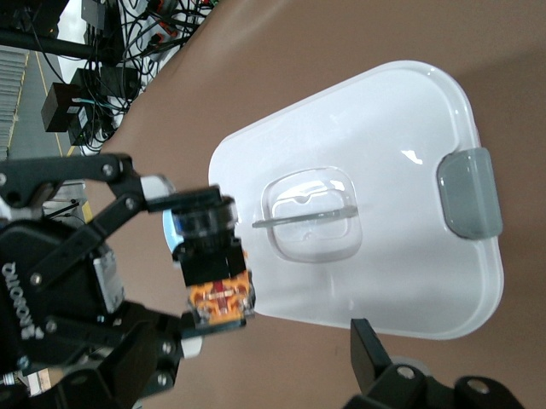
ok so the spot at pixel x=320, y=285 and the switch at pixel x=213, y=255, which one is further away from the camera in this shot The spot at pixel x=320, y=285.
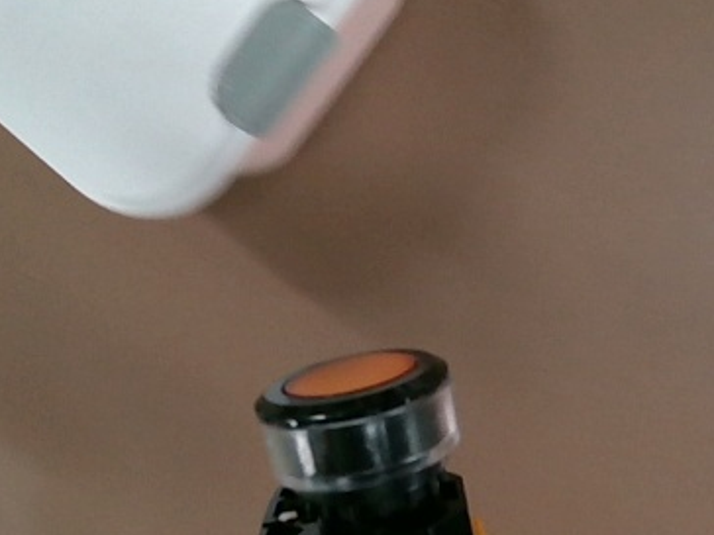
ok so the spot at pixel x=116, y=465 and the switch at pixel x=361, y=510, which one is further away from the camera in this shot The spot at pixel x=116, y=465.
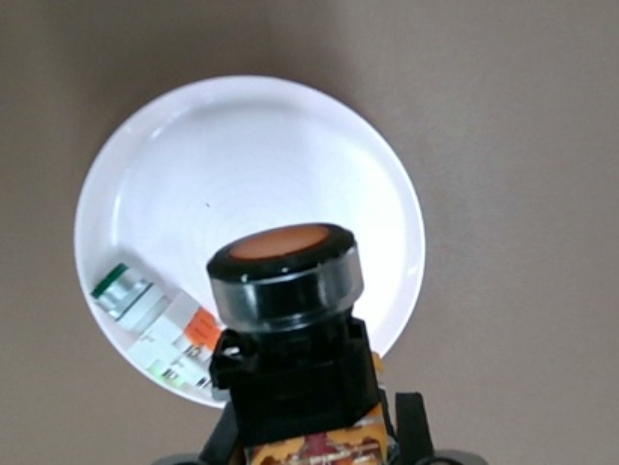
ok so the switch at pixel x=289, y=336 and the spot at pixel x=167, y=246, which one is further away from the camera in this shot The spot at pixel x=167, y=246.
